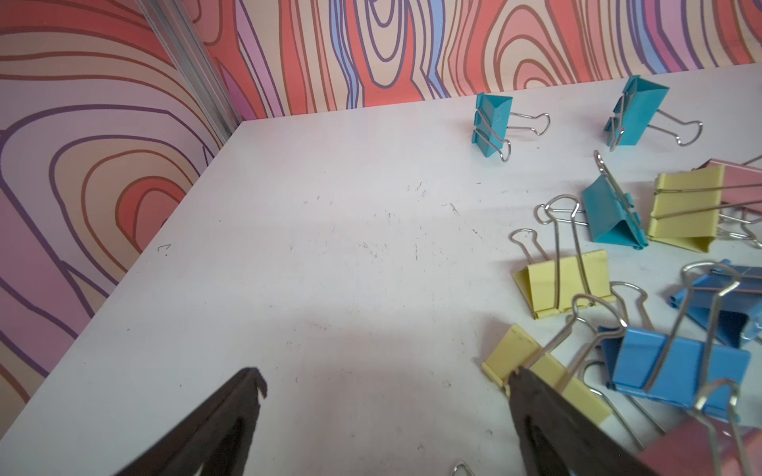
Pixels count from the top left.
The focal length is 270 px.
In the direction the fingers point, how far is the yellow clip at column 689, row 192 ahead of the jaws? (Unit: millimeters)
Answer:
116 mm
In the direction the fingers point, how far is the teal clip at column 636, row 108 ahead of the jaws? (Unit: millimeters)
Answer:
197 mm
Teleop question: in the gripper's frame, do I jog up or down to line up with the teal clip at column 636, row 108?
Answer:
up
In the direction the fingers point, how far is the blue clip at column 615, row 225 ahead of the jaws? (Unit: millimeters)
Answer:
115 mm
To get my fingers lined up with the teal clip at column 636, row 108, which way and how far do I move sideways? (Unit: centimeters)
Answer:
22.8 cm to the right
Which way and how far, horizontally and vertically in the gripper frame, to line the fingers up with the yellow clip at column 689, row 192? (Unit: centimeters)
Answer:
21.6 cm to the right, 2.8 cm up
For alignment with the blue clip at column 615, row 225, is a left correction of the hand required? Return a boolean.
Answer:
false
